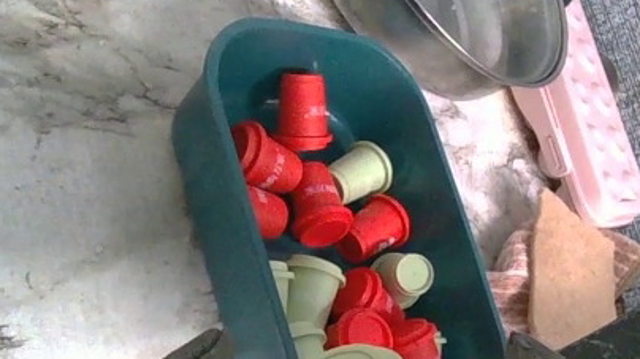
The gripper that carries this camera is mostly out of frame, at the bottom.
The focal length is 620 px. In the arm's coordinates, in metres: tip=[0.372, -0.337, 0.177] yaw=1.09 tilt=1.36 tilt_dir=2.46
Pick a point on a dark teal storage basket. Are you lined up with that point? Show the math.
Dark teal storage basket: pixel (373, 97)
Going straight down, the gripper lands at: (348, 343)
Offset right in the image ≈ 0.127 m
Offset up in the image ≈ 0.220 m
Image right, in the arm's axes = (cos(yaw), sin(yaw)) = (cos(1.09), sin(1.09)) = (0.462, 0.887)
Image up, in the arm's axes = (-sin(yaw), cos(yaw)) = (-0.887, 0.462)
Move = offset right * image right + offset up * image up = 0.127 * (0.462, 0.887) + 0.220 * (-0.887, 0.462) = (-0.136, 0.214) m
New position = tip + move = (0.372, -0.337) + (-0.136, 0.214) = (0.236, -0.123) m
Distance to move = sqrt((-0.136)^2 + 0.214^2) = 0.254 m
Lined up (within 0.02 m)? 0.254 >= 0.02, so no
